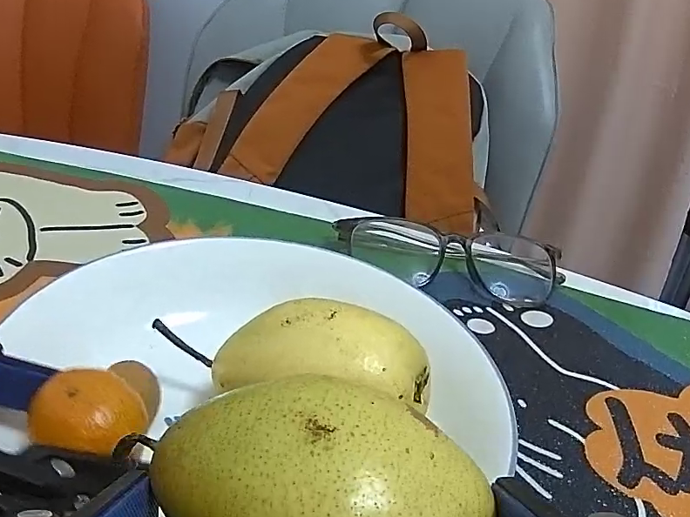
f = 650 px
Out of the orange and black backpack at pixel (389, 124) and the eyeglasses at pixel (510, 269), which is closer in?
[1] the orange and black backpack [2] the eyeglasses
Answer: 2
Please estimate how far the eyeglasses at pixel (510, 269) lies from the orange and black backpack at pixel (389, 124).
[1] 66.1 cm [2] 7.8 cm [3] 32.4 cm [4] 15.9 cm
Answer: 3
